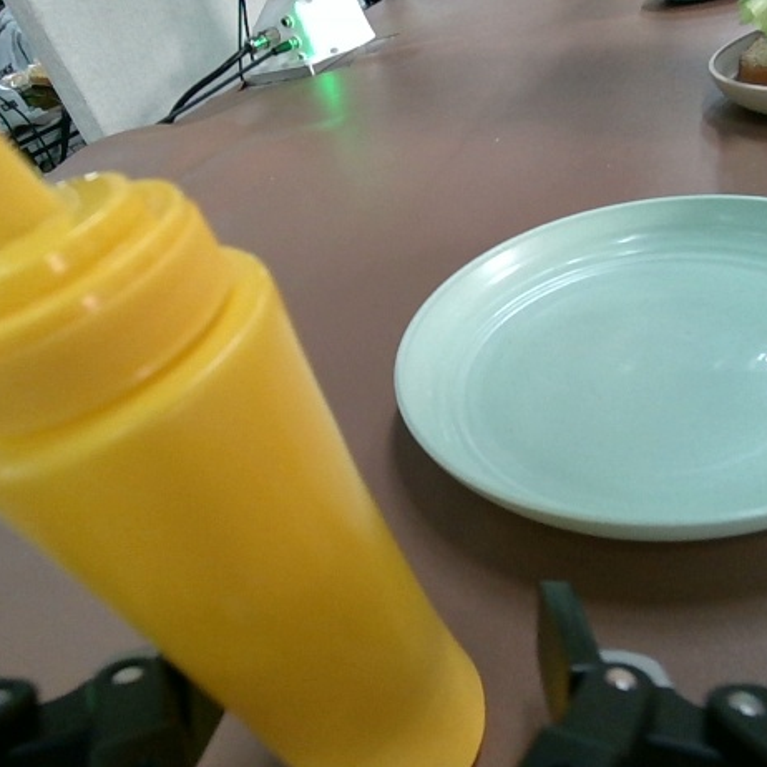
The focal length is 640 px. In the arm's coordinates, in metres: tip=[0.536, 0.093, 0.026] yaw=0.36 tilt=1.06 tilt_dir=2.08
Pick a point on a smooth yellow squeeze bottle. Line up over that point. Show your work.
Smooth yellow squeeze bottle: at (110, 361)
Where the gripper would land: (431, 665)
Gap right in the image ≈ 0.005 m (measured parallel to the ground, though from here the point appears left of the landing spot)
Gap up in the image ≈ -0.039 m (measured parallel to the ground, though from here the point appears above the landing spot)
Image right, in the arm's axes = (cos(yaw), sin(yaw)) = (cos(0.36), sin(0.36)) = (0.936, 0.352)
Image up, in the arm's axes = (-sin(yaw), cos(yaw)) = (-0.352, 0.936)
Move = gap right × image right + gap up × image up = 0.005 × (0.936, 0.352) + (-0.039) × (-0.352, 0.936) = (0.018, -0.035) m
New position = tip + move = (0.536, 0.093) + (0.018, -0.035) = (0.554, 0.058) m
Distance to move = √(0.018² + (-0.035)²) = 0.039 m
Lined up already (within 0.02 m)? 0.039 ≥ 0.02, so no
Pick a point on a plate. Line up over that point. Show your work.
Plate: at (681, 366)
Where the gripper would land: (431, 665)
Gap right in the image ≈ 0.101 m
Gap up in the image ≈ 0.100 m
Image right, in the arm's axes = (cos(yaw), sin(yaw)) = (cos(0.36), sin(0.36)) = (0.936, 0.352)
Image up, in the arm's axes = (-sin(yaw), cos(yaw)) = (-0.352, 0.936)
Move = gap right × image right + gap up × image up = 0.101 × (0.936, 0.352) + 0.100 × (-0.352, 0.936) = (0.059, 0.129) m
New position = tip + move = (0.536, 0.093) + (0.059, 0.129) = (0.595, 0.222) m
Distance to move = √(0.059² + 0.129²) = 0.142 m
Lined up already (within 0.02 m)? 0.142 ≥ 0.02, so no
